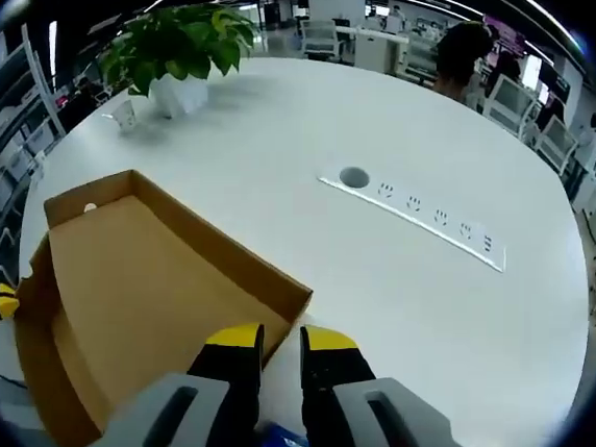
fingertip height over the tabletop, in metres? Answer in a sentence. I'd estimate 0.067 metres.
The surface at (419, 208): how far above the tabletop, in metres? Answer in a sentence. It's 0.000 metres up.
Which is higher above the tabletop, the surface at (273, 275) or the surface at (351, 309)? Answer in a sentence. It's the surface at (273, 275).
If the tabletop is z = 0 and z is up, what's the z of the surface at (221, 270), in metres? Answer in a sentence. It's 0.016 metres up.
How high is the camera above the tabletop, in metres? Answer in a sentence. The camera is at 0.203 metres.
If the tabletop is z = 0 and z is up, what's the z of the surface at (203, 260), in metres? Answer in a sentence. It's 0.015 metres up.
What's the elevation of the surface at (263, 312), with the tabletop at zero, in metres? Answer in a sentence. Its height is 0.016 metres.
